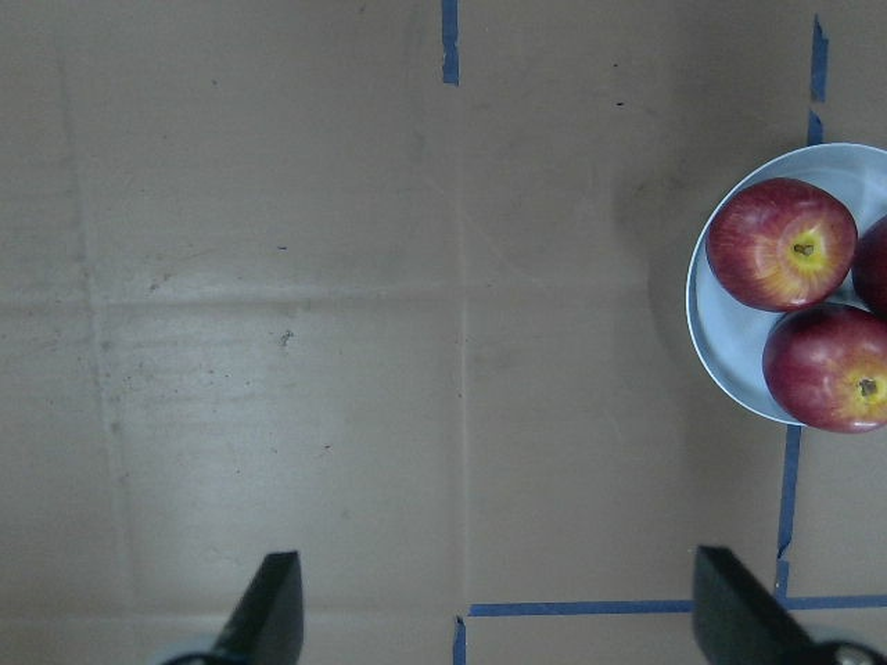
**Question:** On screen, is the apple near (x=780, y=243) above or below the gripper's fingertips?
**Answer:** above

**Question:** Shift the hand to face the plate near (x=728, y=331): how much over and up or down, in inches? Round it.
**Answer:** right: 7 inches, then up: 1 inch

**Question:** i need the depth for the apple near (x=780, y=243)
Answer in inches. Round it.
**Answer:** ~14 inches

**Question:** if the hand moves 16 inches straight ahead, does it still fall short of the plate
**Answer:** no

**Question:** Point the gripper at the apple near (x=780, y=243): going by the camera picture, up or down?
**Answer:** up

